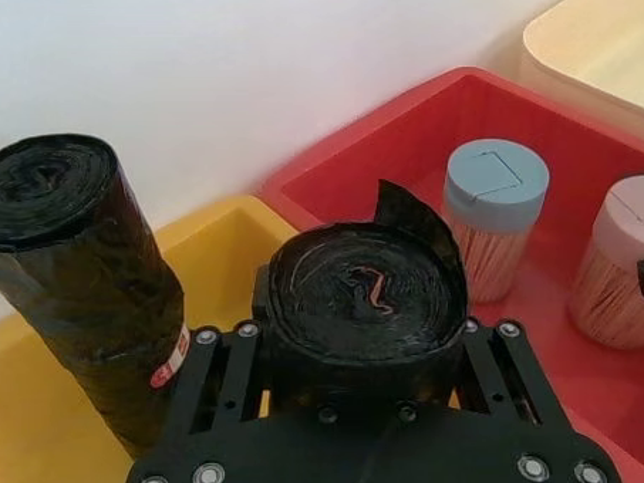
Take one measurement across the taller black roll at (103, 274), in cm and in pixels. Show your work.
True size ≈ 4.4 cm
Edges: (35, 330), (152, 235)
Size in pixels = √((152 − 35)² + (330 − 235)²) = 151 px
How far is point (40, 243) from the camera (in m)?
0.142
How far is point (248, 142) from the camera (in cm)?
28.5
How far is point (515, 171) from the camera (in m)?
0.279
